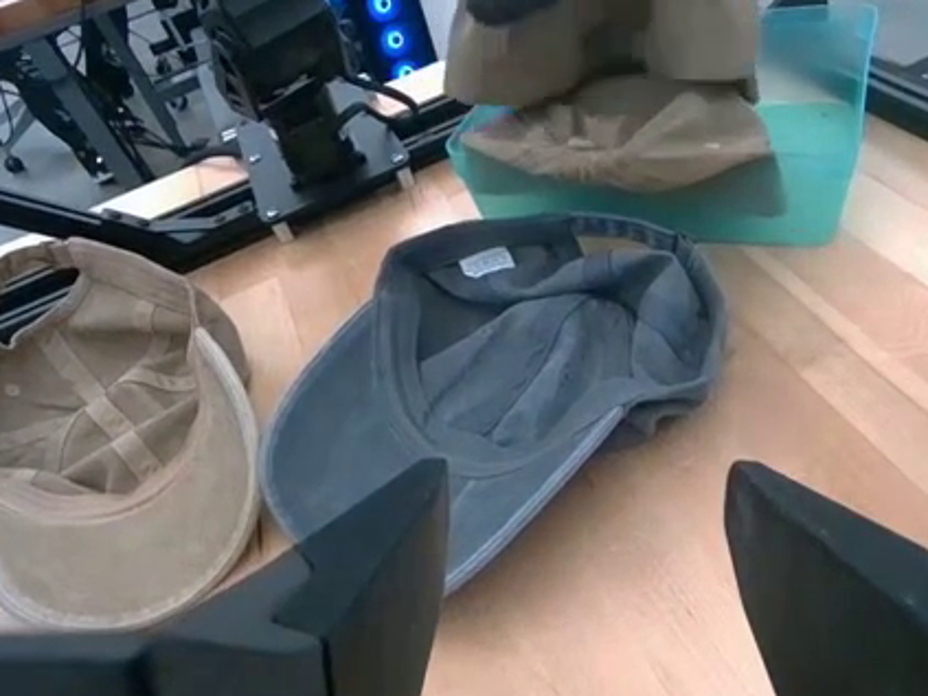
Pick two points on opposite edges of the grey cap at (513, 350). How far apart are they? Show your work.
True span ≈ 26.1 cm
Opposite edges: (283, 526), (669, 233)
Apparent span = √((669 - 283)² + (526 - 233)²) = 485 px
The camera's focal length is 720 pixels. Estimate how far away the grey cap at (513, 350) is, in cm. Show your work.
Distance = focal length × true span / apparent span = 720 × 26.1 / 485 = 38.7 cm
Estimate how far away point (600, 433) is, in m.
0.320
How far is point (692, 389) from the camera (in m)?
0.340
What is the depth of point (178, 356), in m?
0.482
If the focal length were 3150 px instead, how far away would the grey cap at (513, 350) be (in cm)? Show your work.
Distance = focal length × true span / apparent span = 3150 × 26.1 / 485 = 169.5 cm
